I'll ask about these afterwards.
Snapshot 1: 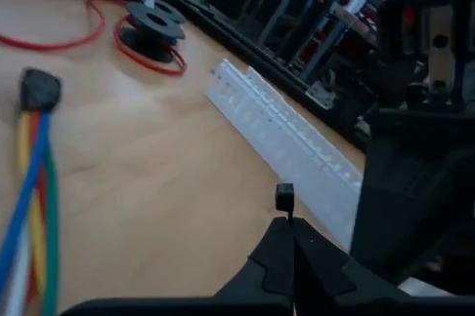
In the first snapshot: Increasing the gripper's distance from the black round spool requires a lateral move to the right.
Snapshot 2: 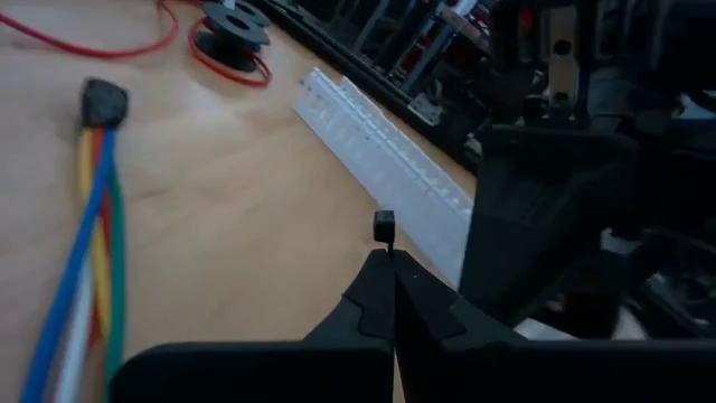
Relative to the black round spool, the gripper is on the right.
